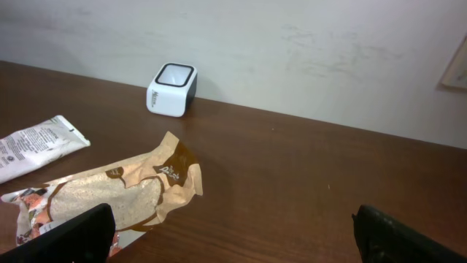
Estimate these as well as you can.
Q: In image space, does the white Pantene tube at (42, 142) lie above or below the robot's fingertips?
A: above
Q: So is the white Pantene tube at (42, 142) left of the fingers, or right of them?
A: left
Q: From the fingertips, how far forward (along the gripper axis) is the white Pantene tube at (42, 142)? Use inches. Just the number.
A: 9.3
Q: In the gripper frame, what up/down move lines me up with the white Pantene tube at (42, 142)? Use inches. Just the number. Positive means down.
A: 3.6
